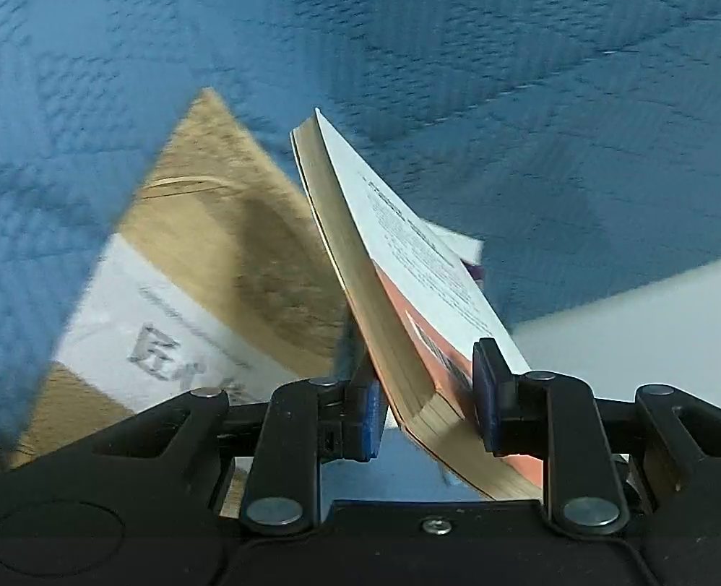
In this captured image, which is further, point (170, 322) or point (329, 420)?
point (170, 322)

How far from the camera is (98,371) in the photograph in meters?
0.251

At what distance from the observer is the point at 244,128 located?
0.379 metres

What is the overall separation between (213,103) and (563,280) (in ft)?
1.663

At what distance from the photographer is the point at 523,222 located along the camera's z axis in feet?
1.951

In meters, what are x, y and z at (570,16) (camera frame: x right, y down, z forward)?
(0.183, -0.245, 0.407)

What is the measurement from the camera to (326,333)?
412 mm

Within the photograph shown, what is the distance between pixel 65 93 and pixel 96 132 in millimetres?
31

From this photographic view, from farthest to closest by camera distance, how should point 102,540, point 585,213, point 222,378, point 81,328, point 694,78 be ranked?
point 585,213
point 694,78
point 222,378
point 81,328
point 102,540

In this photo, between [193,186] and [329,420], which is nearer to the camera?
[329,420]

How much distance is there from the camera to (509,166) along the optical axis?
52.1 centimetres

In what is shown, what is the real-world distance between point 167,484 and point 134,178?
0.268m

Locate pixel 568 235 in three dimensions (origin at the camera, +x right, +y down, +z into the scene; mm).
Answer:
(244, -65, 600)

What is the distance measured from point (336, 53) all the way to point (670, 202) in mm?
402

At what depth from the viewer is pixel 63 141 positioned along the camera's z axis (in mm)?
257

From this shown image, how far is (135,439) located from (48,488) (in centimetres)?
2.3

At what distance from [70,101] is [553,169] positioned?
0.448 m

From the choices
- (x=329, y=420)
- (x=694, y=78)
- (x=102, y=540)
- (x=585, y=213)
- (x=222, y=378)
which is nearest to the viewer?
(x=102, y=540)

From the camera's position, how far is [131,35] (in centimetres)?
30.3

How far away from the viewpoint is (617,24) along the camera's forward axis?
0.401m

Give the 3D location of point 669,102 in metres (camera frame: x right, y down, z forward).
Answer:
(0.295, -0.181, 0.432)

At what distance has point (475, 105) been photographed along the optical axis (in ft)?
1.595

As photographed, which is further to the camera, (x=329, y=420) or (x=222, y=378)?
(x=222, y=378)
